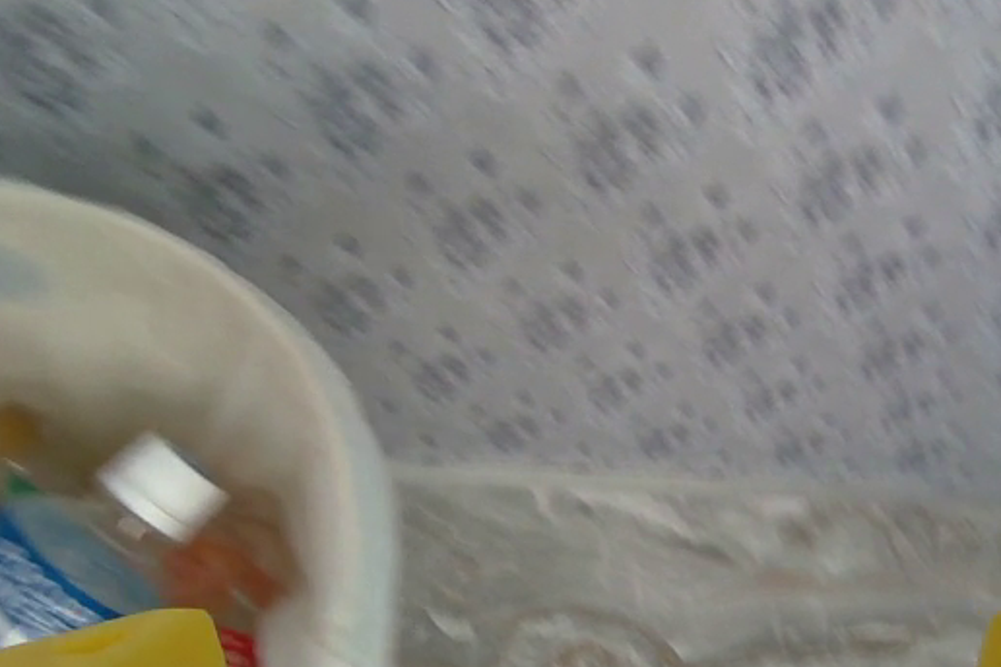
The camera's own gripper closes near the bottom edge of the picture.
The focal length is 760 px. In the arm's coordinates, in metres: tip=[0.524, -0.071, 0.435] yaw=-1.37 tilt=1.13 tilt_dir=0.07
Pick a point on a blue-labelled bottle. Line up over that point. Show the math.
Blue-labelled bottle: pixel (64, 551)
Where the gripper would land: below the picture
Offset right in the picture ≈ -0.124 m
Offset up in the picture ≈ 0.065 m
Picture right, in the arm's axes = (cos(yaw), sin(yaw)) = (cos(-1.37), sin(-1.37)) = (0.199, -0.980)
Picture up, in the arm's axes = (-sin(yaw), cos(yaw)) = (0.980, 0.199)
Move = offset right · picture right + offset up · picture up = -0.124 · (0.199, -0.980) + 0.065 · (0.980, 0.199) = (0.039, 0.134) m
Target = tip + move = (0.524, -0.071) + (0.039, 0.134) = (0.563, 0.063) m
Length of the move = √(0.039² + 0.134²) = 0.140 m
Lined up before the move (within 0.02 m)? 0.140 ≥ 0.02, so no
